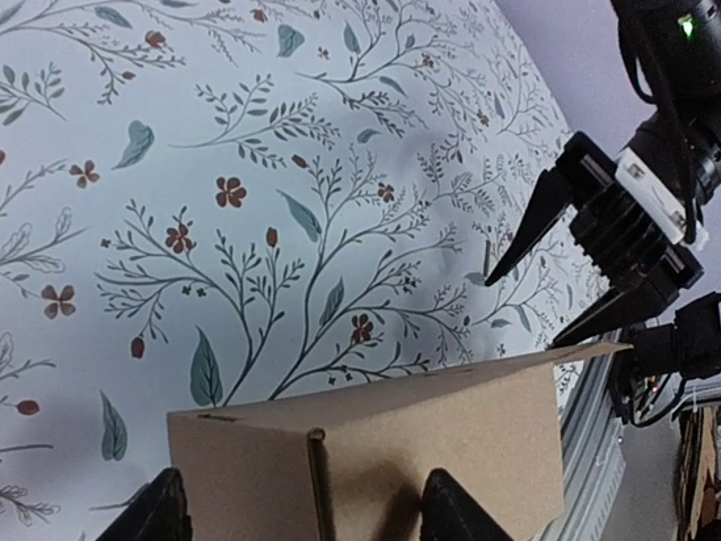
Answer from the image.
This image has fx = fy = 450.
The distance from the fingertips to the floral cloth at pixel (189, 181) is 6 inches.
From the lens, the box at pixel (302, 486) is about 3 inches away.
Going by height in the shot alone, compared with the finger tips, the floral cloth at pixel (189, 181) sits higher.
